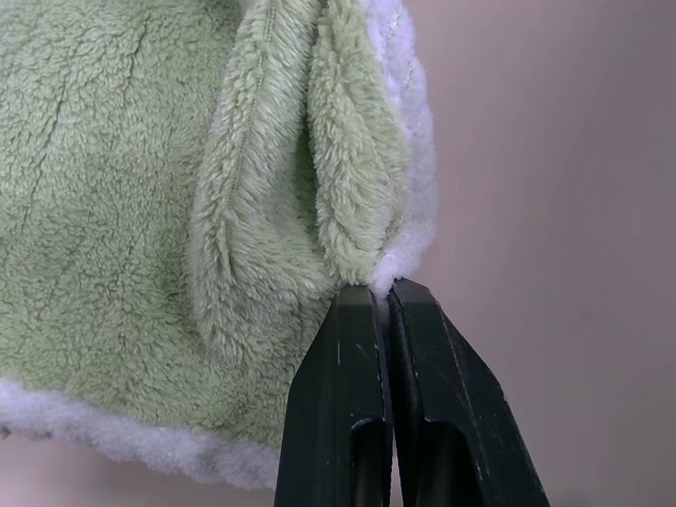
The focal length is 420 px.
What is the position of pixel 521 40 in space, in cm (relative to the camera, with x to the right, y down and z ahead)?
(4.8, -5.6, 10.8)

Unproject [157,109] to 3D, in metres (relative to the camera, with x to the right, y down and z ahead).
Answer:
(-0.043, -0.035, 0.099)

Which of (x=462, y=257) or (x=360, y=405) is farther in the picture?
(x=462, y=257)

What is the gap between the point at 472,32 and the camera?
0.344ft

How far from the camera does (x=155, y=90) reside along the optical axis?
0.10 meters

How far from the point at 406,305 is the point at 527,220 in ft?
0.15

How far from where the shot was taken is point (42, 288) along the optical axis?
0.10m

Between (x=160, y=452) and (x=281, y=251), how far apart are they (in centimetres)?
5.0

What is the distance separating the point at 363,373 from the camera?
0.07m

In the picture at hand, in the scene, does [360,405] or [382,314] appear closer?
[360,405]

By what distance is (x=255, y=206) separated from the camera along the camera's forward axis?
0.280 ft

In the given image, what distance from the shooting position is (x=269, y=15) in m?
0.08

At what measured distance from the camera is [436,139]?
0.314 feet

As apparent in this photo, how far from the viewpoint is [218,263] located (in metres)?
0.08

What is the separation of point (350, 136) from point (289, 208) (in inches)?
0.77

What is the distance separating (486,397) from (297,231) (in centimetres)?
4.9

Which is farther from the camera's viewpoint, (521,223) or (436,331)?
(521,223)

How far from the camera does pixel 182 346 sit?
0.303ft

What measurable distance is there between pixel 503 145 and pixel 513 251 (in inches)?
1.04

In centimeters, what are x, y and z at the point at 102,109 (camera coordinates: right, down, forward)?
(-5.6, -3.5, 9.8)
